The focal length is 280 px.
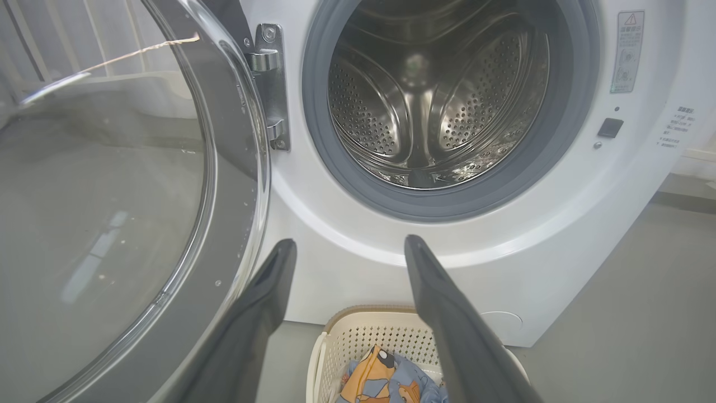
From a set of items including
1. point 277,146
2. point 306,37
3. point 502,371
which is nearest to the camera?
point 502,371

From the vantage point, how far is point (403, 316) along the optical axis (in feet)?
1.509

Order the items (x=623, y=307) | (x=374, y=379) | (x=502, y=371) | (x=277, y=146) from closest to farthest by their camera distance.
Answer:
(x=502, y=371) → (x=277, y=146) → (x=374, y=379) → (x=623, y=307)

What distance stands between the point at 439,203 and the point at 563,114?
0.176m

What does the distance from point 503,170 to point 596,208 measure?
0.122 m

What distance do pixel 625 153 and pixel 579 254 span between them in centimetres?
15.2

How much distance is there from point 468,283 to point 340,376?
9.97 inches

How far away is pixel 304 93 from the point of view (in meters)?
0.302

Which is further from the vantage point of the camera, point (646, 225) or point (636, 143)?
point (646, 225)

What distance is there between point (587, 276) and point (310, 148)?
44.8 cm

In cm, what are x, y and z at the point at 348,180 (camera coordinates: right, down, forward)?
(-1.0, -2.0, 36.6)

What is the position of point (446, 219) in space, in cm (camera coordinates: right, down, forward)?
(12.8, 3.4, 39.5)

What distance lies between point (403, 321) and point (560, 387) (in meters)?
0.320

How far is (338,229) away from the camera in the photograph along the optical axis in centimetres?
41.1

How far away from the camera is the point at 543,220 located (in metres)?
0.376

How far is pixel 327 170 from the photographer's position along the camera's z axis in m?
0.360

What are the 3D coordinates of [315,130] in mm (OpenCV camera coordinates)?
(-47, -76, 326)

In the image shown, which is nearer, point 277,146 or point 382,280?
point 277,146

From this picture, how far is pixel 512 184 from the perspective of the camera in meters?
0.355

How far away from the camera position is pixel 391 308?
45.8cm

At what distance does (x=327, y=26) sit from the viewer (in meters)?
0.267

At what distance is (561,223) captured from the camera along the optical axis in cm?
36.5

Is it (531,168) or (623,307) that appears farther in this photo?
(623,307)
